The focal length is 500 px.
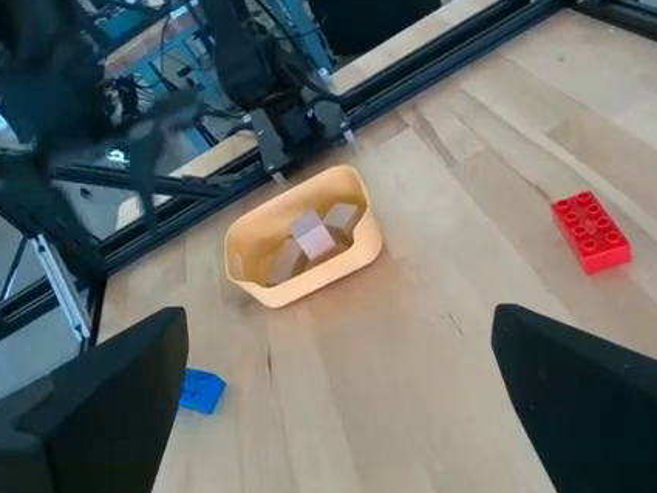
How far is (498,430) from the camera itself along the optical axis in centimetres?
33.4

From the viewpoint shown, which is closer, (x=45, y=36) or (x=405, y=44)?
(x=45, y=36)

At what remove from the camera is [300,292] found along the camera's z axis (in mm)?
486

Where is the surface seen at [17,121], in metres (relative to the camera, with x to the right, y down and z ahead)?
(-0.200, -0.081, 0.308)

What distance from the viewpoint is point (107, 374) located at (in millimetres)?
70

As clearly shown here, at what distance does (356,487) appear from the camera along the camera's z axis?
0.350 metres

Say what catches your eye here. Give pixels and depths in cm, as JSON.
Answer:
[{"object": "yellow tray", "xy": [303, 246], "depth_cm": 47.2}]

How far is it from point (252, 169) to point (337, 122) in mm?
128

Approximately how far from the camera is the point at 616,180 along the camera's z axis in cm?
42.5

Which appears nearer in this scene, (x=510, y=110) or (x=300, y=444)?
(x=300, y=444)

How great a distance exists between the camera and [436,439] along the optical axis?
348 millimetres

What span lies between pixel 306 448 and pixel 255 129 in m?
0.473

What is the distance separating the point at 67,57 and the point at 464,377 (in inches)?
13.48

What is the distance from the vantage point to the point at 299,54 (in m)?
0.633

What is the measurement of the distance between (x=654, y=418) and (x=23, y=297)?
0.843 metres

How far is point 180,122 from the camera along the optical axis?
0.350 m

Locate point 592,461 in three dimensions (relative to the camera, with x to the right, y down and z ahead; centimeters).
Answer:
(4.1, 3.3, 8.0)

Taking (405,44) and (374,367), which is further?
(405,44)
